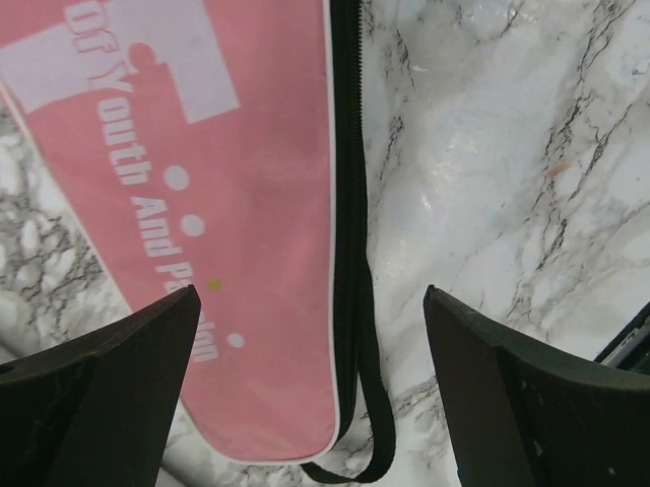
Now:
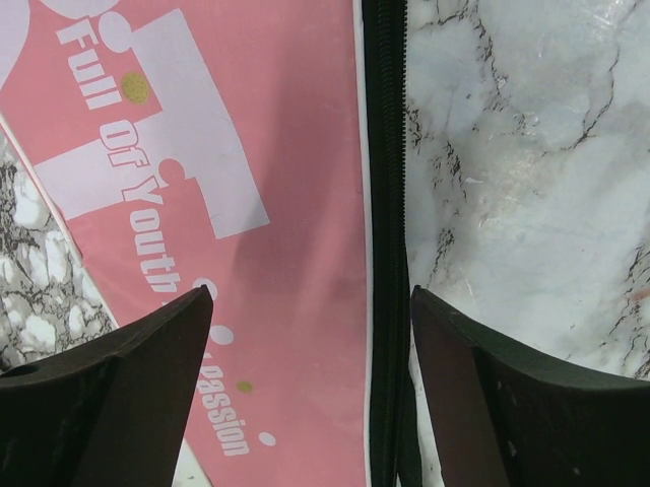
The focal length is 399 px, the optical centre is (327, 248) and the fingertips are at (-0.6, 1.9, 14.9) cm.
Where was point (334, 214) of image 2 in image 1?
[300, 95]
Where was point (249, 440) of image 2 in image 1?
[218, 344]
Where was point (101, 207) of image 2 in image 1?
[65, 97]
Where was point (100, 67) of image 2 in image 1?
out of view
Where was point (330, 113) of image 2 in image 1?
out of view
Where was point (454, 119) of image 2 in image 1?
[403, 8]
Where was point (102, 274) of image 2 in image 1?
[65, 171]
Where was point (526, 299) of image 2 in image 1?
[465, 181]
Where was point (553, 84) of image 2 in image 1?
out of view
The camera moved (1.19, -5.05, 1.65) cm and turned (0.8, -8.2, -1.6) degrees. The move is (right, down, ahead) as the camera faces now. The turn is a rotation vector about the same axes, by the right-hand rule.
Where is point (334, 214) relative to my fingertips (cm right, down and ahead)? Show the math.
Match in image 1: (300, 95)
Lens distortion: small
Corrected for the turn = (300, 95) rotated by (-0.8, 8.2, 1.6) degrees = (361, 101)
Disparity in y = 101 - 214 = -113 px
Pixels from centre = 101 - 248 = -147 px
Depth = (focal length × move down - pixels from centre × move ahead) / disparity = (399 × (-5.05) - (-147) × 1.65) / (-113) = (-2014.95 - (-242.55)) / (-113) = -1772.4 / (-113) = 15.7 cm
Right of the camera = (x - centre x) × depth / focal length = (334 - 327) × 15.7 / 399 = 0.3 cm
Down from the camera = (y - centre y) × depth / focal length = (214 - 248) × 15.7 / 399 = -1.3 cm
From the fingertips = (right, down, depth) - fingertips = (0.3, -1.3, 15.7) - (-0.6, 1.9, 14.9) = (0.9, -3.2, 0.8) cm
Between the fingers? no
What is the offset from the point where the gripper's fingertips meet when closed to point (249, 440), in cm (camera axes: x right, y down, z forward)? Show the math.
Match in image 1: (218, 344)
Lens distortion: small
Corrected for the turn = (218, 344) rotated by (-0.8, 8.2, 1.6) degrees = (275, 345)
Disparity in y = 345 - 440 = -95 px
Pixels from centre = 345 - 248 = 97 px
Depth = (focal length × move down - pixels from centre × move ahead) / disparity = (399 × (-5.05) - 97 × 1.65) / (-95) = (-2014.95 - 160.05) / (-95) = -2175 / (-95) = 22.9 cm
Right of the camera = (x - centre x) × depth / focal length = (249 - 327) × 22.9 / 399 = -4.5 cm
Down from the camera = (y - centre y) × depth / focal length = (440 - 248) × 22.9 / 399 = 11.0 cm
From the fingertips = (right, down, depth) - fingertips = (-4.5, 11.0, 22.9) - (-0.6, 1.9, 14.9) = (-3.9, 9.1, 8.0) cm
Between the fingers? no
